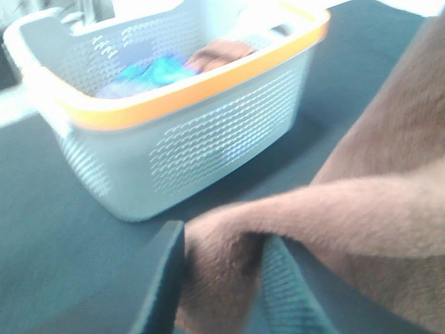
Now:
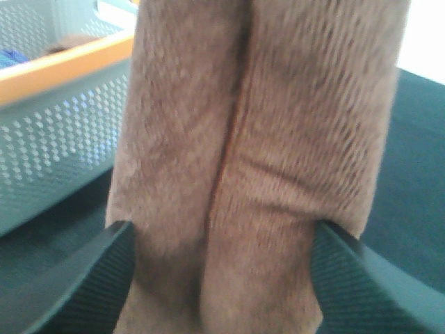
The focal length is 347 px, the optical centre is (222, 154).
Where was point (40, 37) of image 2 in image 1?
[191, 41]
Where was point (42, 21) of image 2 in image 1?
[194, 28]
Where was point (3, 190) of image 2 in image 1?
[164, 177]
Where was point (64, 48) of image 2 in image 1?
[211, 53]
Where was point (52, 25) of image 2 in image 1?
[202, 31]
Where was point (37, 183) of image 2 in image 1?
[188, 174]
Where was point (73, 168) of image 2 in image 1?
[214, 163]
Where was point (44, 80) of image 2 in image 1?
[206, 90]
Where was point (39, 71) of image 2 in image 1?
[203, 83]
